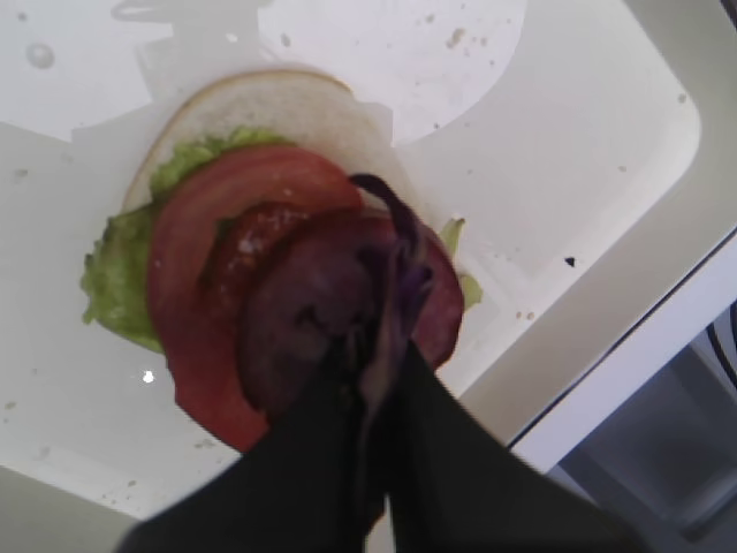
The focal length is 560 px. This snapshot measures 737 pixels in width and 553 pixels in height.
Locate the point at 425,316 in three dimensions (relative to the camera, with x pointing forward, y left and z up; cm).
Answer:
(14.2, -1.4, -1.7)

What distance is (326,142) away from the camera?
0.15m

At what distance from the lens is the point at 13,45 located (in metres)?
0.13

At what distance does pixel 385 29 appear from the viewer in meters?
0.15

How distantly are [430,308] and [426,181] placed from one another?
48mm

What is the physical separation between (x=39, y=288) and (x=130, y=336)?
33 millimetres

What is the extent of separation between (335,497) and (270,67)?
0.12 meters

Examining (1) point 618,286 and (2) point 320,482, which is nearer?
(2) point 320,482

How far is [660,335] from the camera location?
23.1 cm

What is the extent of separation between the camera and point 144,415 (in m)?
0.19

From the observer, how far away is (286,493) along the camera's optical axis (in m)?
0.06

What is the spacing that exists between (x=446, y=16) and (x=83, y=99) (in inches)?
3.80

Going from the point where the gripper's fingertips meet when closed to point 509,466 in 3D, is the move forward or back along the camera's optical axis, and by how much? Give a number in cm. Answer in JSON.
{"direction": "back", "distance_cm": 5.0}

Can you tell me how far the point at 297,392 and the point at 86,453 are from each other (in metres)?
0.10

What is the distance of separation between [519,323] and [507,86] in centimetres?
8.6

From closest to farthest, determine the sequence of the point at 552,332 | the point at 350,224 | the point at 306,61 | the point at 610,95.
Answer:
1. the point at 350,224
2. the point at 306,61
3. the point at 610,95
4. the point at 552,332

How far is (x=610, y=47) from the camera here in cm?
17.0

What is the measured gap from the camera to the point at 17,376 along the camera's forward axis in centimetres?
17.0

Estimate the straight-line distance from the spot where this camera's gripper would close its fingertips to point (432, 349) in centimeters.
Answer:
2.8

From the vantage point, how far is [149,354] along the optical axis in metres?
0.18

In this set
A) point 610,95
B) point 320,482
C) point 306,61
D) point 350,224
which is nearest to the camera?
point 320,482

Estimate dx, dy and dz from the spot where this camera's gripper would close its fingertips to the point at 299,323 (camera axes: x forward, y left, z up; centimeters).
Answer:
(1.4, 1.8, 1.0)

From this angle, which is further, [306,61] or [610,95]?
[610,95]

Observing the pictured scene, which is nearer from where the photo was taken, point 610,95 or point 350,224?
point 350,224

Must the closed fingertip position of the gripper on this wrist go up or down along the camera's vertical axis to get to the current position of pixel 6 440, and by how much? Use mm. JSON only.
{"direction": "down", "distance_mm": 32}

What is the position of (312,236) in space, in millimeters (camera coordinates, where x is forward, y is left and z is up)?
(132, 13, 3)

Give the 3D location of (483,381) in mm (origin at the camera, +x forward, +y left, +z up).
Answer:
(212, -42, -50)
